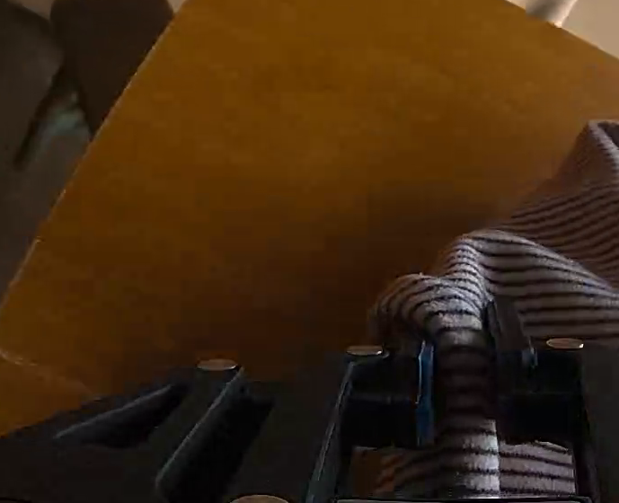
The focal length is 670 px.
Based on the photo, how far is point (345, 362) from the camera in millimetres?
100

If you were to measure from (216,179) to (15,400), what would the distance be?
0.09 m

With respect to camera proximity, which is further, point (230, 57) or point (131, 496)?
point (230, 57)

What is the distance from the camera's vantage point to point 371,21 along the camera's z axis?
0.28 meters

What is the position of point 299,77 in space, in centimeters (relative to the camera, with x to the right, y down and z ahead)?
(-0.5, -6.4, 24.3)

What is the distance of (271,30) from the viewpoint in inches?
9.94

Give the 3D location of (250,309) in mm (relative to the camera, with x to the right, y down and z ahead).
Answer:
(-17, 16, 188)

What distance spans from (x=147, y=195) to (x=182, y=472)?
131 mm

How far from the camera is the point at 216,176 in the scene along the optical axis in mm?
208

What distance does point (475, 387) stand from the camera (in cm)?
11.3

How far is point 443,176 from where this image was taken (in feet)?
0.79

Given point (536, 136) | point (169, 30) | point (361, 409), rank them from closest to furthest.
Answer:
point (361, 409)
point (169, 30)
point (536, 136)

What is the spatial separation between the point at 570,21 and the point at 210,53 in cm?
50.9

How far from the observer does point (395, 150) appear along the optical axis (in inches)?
9.43

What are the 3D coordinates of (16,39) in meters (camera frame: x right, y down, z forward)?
(-0.418, -0.271, 0.836)

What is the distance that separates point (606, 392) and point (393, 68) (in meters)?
0.20

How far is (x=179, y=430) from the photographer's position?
8.3cm

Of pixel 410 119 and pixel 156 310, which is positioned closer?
pixel 156 310

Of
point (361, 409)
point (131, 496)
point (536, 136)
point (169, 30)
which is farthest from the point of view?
point (536, 136)

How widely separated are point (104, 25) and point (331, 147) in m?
0.44

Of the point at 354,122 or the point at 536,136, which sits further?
the point at 536,136

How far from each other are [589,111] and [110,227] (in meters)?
0.23

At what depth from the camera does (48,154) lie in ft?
2.55
